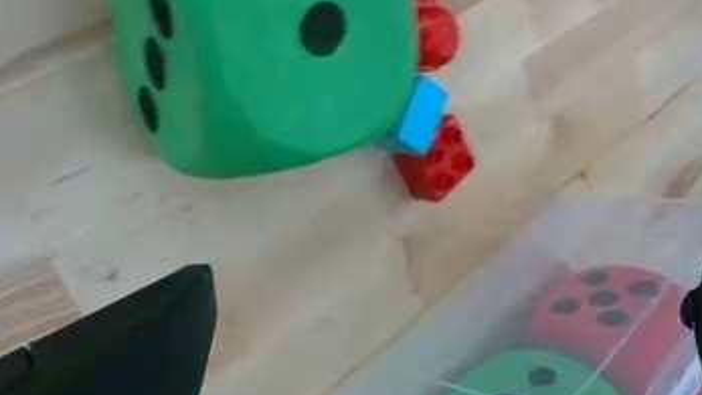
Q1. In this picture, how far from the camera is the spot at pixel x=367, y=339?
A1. 12.9 inches

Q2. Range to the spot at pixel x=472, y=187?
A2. 14.2 inches

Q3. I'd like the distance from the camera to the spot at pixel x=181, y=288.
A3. 3.8 inches

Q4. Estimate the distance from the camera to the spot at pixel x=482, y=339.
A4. 13.9 inches

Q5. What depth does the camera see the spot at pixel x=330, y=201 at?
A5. 12.0 inches

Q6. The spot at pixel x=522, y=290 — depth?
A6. 14.5 inches

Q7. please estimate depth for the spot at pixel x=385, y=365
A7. 13.3 inches

